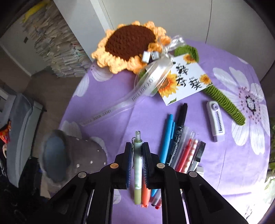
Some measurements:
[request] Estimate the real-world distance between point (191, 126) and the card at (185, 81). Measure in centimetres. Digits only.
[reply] 8.1
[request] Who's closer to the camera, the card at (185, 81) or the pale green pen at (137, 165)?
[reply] pale green pen
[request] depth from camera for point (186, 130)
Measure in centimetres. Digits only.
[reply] 16.5
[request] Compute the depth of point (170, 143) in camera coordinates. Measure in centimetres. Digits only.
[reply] 16.3
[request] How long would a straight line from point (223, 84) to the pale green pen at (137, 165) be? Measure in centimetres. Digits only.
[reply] 25.1
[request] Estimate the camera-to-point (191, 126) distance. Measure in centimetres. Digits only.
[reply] 16.9
